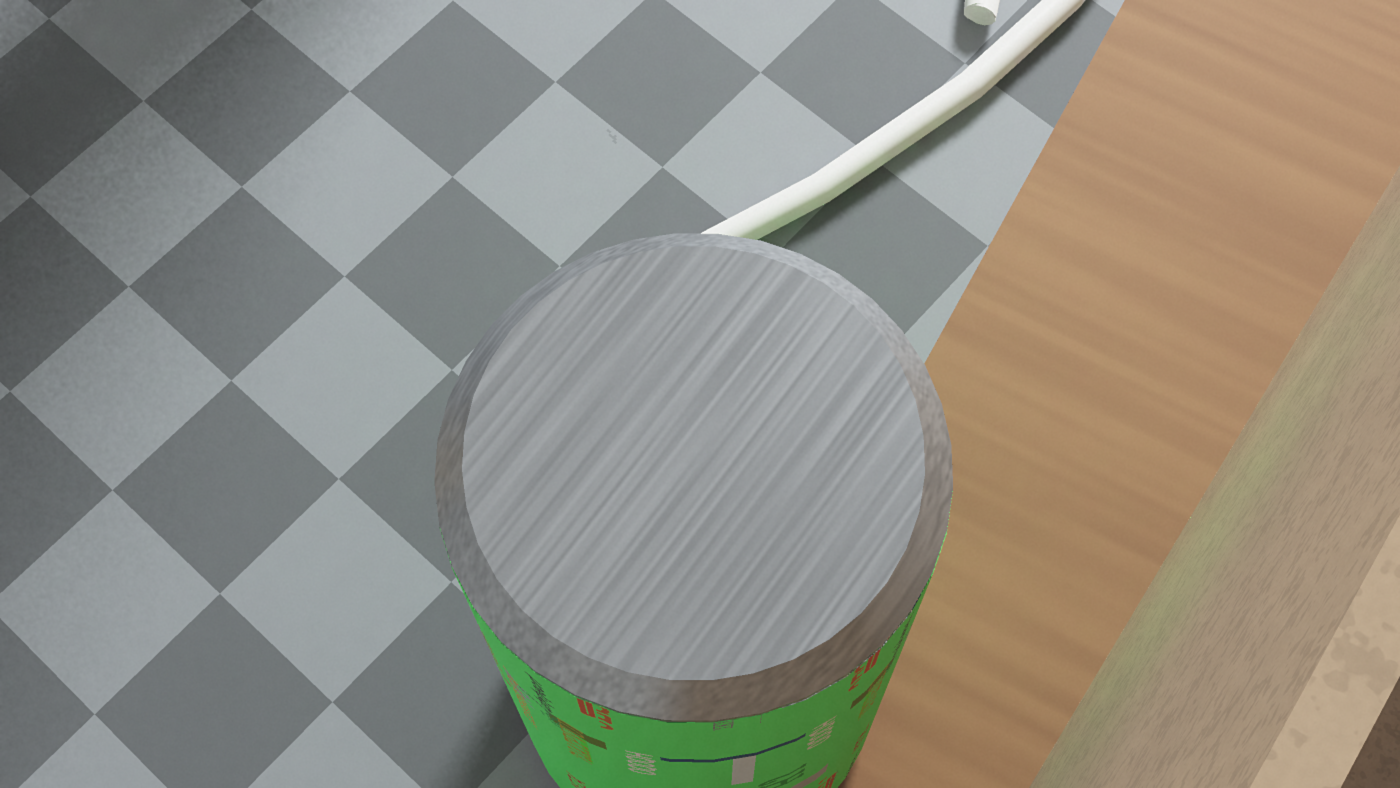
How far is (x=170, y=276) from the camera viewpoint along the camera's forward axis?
0.369 m

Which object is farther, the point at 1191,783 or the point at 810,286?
the point at 810,286

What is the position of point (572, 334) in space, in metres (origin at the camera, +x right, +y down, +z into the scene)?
(-0.016, -0.008, 0.229)

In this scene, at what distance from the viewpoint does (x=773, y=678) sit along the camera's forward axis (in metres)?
0.213

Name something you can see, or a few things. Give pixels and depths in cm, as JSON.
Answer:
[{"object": "can", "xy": [694, 512], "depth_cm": 22.0}]

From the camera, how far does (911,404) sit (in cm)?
22.5

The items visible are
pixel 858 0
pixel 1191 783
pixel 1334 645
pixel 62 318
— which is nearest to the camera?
pixel 1334 645

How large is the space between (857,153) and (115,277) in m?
0.156

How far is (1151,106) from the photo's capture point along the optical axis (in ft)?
1.255

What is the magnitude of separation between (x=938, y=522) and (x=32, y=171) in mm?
241

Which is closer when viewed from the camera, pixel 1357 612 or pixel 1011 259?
pixel 1357 612

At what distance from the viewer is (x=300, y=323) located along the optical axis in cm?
36.4

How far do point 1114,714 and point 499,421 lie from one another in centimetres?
9.2

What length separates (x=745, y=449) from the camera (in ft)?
0.731

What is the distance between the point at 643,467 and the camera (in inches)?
8.74

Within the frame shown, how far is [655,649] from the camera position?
0.213 metres

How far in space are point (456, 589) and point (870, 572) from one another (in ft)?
0.472

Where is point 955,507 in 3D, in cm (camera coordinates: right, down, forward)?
(5.0, 2.2, 34.8)
